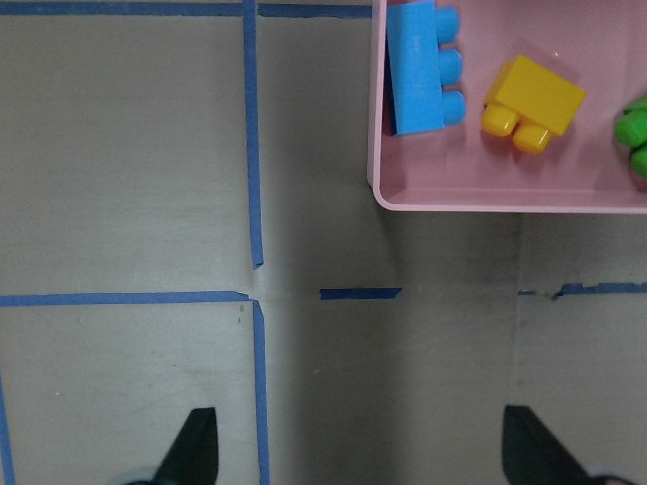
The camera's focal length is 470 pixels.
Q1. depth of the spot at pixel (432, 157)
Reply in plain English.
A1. The distance from the camera to the spot at pixel (432, 157) is 405 mm.

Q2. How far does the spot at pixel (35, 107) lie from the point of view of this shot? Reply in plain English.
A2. From the lens, the spot at pixel (35, 107) is about 387 mm away.

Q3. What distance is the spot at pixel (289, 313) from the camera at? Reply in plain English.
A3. The camera sees the spot at pixel (289, 313) at a depth of 425 mm.

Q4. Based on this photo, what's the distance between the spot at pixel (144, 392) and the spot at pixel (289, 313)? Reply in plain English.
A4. The 3D distance between the spot at pixel (144, 392) and the spot at pixel (289, 313) comes to 154 mm.

